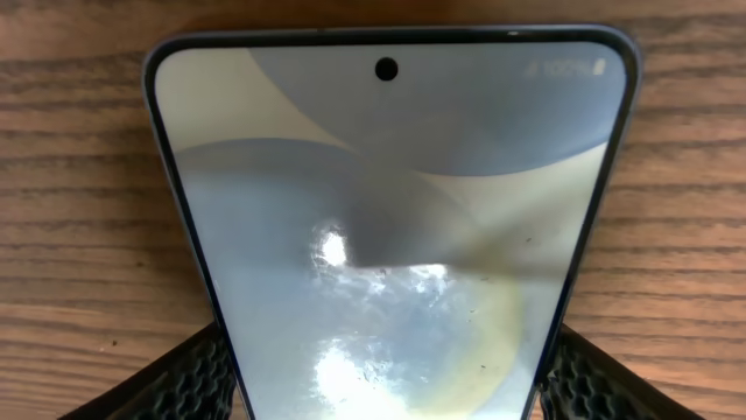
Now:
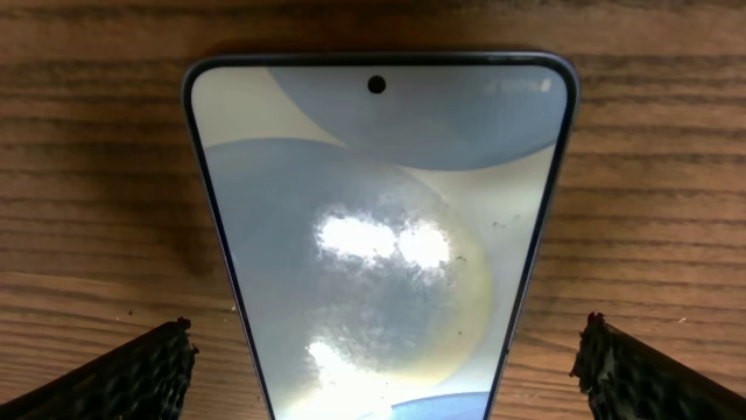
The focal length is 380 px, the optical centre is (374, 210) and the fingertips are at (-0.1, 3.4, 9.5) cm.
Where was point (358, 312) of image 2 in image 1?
[364, 344]
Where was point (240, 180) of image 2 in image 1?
[219, 189]
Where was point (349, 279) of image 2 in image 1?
[352, 306]
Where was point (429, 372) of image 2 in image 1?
[446, 412]
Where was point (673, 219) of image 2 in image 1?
[742, 220]
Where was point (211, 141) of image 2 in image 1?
[184, 143]
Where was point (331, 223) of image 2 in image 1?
[331, 241]
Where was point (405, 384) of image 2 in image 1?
out of view
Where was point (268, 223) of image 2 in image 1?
[253, 241]
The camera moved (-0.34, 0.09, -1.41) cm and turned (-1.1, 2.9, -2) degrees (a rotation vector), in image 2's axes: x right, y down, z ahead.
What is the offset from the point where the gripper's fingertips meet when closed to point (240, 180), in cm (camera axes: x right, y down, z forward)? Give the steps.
Match in image 1: (219, 189)
Lens distortion: small
With the camera's turn undone = (219, 189) rotated by (1.1, -2.9, 2) degrees = (197, 175)
Disparity in x = 197 - 240 = -43 px
Pixels from centre = 197 - 374 = -177 px
Depth = (focal length * move right - pixels from centre * move ahead) / disparity = (380 * (-0.34) - (-177) * (-1.41)) / (-43) = (-129.2 - 249.57) / (-43) = -378.77 / (-43) = 8.8 cm
Right of the camera = (x - centre x) * depth / focal length = (240 - 374) * 8.8 / 380 = -3.1 cm
Down from the camera = (y - centre y) * depth / focal length = (180 - 210) * 8.8 / 380 = -0.7 cm
From the fingertips = (right, down, depth) - fingertips = (-3.1, -0.7, 8.8) - (-0.1, 3.4, 9.5) = (-3.0, -4.1, -0.7) cm
Between the fingers? no
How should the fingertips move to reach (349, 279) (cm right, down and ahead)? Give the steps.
Match in image 1: (352, 306)
Lens distortion: small
With the camera's turn undone = (352, 306) rotated by (1.1, -2.9, 2) degrees = (330, 298)
Disparity in x = 330 - 349 = -19 px
Pixels from centre = 330 - 374 = -44 px
Depth = (focal length * move right - pixels from centre * move ahead) / disparity = (380 * (-0.34) - (-44) * (-1.41)) / (-19) = (-129.2 - 62.04) / (-19) = -191.24 / (-19) = 10.1 cm
Right of the camera = (x - centre x) * depth / focal length = (349 - 374) * 10.1 / 380 = -0.7 cm
Down from the camera = (y - centre y) * depth / focal length = (279 - 210) * 10.1 / 380 = 1.8 cm
From the fingertips = (right, down, depth) - fingertips = (-0.7, 1.8, 10.1) - (-0.1, 3.4, 9.5) = (-0.6, -1.6, 0.6) cm
Between the fingers? maybe
